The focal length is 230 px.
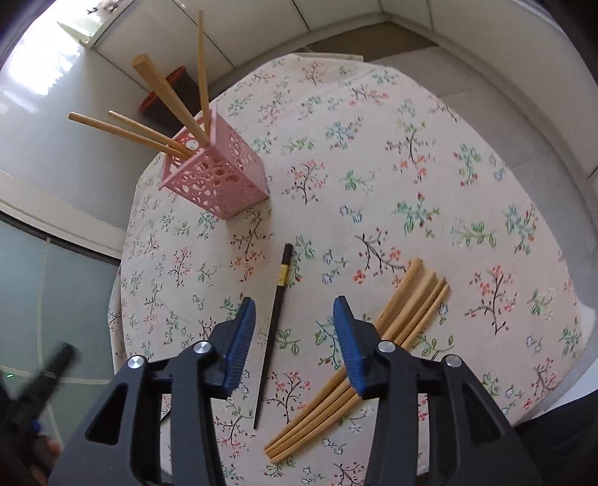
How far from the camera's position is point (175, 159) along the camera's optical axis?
21.7cm

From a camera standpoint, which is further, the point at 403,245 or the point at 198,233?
the point at 198,233

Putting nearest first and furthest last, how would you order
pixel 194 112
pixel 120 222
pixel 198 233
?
pixel 198 233 < pixel 120 222 < pixel 194 112

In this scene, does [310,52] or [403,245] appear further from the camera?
[310,52]

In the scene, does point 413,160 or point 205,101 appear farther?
point 413,160

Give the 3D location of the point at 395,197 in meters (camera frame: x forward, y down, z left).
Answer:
(0.194, -0.046, -0.092)

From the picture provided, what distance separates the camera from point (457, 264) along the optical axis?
155mm

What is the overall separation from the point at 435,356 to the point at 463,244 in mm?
95

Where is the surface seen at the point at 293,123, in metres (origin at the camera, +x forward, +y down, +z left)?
(0.277, -0.166, 0.002)

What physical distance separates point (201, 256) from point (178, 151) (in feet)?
0.434

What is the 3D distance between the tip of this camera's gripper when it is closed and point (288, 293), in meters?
0.083

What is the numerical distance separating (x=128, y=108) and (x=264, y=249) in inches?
38.06

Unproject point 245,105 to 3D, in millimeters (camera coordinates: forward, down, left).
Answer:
(332, -240, 84)

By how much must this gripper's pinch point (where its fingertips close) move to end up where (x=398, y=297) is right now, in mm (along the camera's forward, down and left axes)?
(38, 3, -81)

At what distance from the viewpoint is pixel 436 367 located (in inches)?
2.55

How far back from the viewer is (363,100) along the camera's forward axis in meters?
0.242

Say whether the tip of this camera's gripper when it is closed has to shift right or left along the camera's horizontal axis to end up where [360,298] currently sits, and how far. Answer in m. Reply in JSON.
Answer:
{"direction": "right", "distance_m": 0.053}

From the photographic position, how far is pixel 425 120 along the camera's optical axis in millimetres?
199

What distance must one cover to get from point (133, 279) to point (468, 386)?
0.458 meters

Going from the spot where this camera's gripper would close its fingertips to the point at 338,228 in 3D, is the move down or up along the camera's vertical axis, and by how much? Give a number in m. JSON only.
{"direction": "up", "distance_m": 0.054}

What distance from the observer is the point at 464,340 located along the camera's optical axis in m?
0.136

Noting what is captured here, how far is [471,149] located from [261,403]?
0.335m

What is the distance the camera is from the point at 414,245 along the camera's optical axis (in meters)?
0.176

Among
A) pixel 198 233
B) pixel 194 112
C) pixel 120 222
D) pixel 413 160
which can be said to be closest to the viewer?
pixel 413 160

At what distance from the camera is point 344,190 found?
0.715 feet

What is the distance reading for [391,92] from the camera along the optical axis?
0.748ft

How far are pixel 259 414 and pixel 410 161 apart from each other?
11.56 inches
